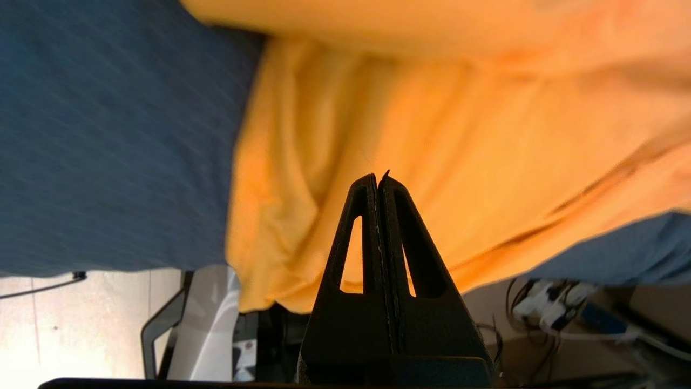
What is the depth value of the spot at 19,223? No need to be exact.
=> ~0.14 m
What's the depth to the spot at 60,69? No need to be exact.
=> ~0.12 m
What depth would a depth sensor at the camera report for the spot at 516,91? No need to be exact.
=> ~0.19 m
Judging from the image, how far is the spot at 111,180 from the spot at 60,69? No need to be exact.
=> ~0.04 m
